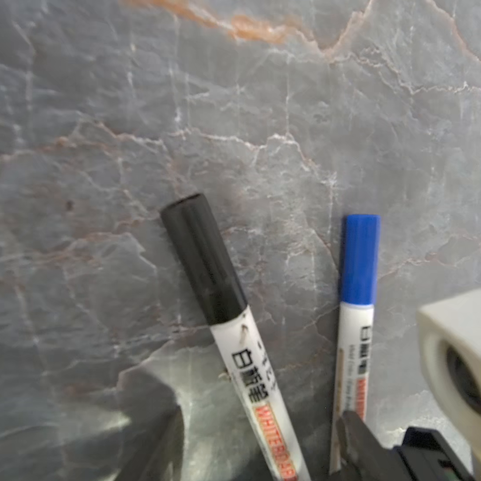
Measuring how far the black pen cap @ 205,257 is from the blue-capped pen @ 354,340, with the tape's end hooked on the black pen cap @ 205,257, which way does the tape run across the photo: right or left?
right
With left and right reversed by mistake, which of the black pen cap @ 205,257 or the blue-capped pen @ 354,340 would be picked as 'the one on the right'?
the black pen cap
